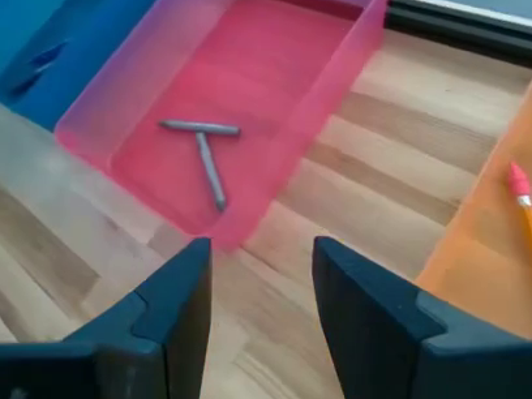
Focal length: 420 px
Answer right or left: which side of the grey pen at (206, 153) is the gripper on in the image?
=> right
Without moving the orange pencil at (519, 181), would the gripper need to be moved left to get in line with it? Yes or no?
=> No
